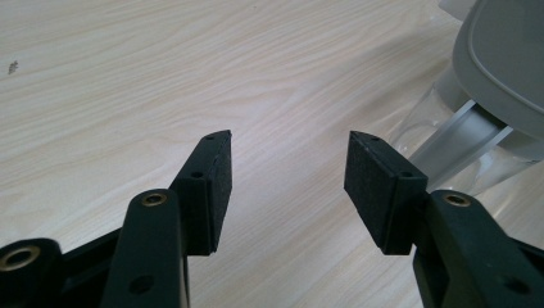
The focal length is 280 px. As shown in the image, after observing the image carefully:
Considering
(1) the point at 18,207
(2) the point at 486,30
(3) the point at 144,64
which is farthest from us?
(3) the point at 144,64

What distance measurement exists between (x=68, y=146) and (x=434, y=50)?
36.4 centimetres

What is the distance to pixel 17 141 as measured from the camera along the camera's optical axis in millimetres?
194

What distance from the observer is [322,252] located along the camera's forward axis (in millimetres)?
178

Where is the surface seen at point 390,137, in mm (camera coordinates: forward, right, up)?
(235, 100, 14)

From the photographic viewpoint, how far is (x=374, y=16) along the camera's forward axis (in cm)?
33.6

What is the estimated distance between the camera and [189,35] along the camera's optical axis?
10.90 inches

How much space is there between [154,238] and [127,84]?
213 mm

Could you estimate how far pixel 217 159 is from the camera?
0.090 metres

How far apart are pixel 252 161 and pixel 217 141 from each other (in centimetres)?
10.8

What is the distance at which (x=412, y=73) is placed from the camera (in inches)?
11.21

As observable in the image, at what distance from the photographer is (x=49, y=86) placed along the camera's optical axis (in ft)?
0.732

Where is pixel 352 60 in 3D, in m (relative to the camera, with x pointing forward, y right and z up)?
(0.284, 0.082, 0.095)

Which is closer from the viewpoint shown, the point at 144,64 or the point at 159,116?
the point at 159,116

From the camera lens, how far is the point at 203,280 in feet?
0.530

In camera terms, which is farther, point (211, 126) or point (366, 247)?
point (211, 126)

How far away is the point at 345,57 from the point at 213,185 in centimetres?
25.0

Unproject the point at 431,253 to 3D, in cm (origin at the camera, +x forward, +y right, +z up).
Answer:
(7.3, 4.2, -2.6)

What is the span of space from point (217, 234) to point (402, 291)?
0.142 m

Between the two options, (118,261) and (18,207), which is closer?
(118,261)

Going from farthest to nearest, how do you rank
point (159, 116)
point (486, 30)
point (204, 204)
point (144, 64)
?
point (144, 64), point (159, 116), point (486, 30), point (204, 204)

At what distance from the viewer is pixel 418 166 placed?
15.5 centimetres

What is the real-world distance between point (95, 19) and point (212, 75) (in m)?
0.137
